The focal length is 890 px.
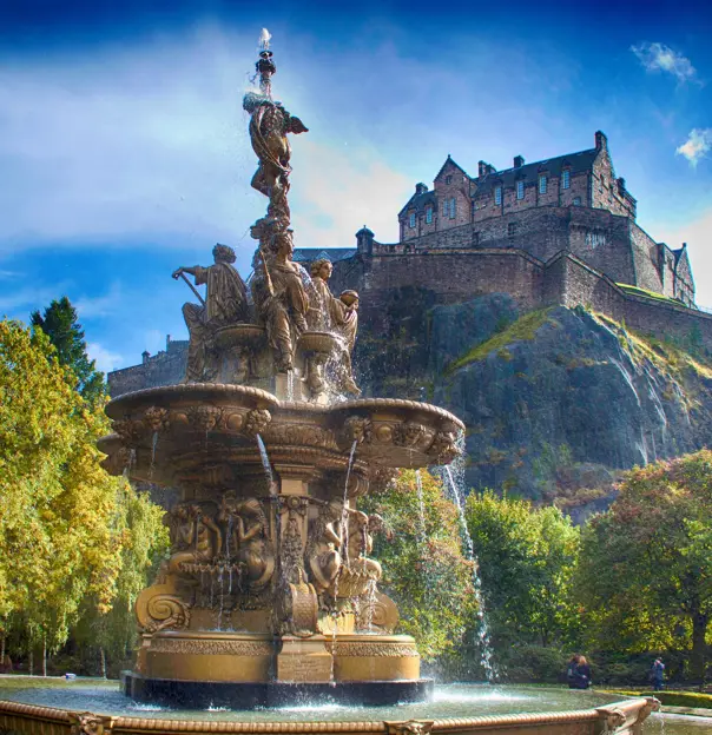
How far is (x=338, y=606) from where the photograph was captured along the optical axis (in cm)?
987

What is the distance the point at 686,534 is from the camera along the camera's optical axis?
31.5 meters

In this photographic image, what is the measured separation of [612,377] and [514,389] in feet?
24.2

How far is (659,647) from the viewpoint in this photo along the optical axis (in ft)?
112

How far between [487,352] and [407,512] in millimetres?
37284

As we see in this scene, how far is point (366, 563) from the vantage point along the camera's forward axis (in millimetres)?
10164

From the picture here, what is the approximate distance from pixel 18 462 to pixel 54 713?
17.0 meters

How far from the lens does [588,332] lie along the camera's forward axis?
6662 cm

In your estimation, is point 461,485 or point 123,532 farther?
point 461,485

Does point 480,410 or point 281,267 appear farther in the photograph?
point 480,410

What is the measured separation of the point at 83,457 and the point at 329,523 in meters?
16.6

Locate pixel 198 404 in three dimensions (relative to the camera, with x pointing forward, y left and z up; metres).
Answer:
(9.08, 1.61, -0.38)

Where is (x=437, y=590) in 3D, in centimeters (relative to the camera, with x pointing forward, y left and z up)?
(2914, -269, -734)

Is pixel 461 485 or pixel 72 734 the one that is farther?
pixel 461 485

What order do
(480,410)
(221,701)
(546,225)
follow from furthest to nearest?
1. (546,225)
2. (480,410)
3. (221,701)

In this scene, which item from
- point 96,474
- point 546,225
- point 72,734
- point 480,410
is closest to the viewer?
point 72,734

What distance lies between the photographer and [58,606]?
23750 millimetres

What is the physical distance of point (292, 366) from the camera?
1062 cm

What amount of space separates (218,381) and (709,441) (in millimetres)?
62042

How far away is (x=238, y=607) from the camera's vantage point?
31.6 feet

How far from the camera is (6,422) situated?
2250cm

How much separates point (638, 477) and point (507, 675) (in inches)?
358

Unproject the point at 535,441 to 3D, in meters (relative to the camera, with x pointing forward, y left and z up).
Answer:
(59.25, -12.01, -4.92)
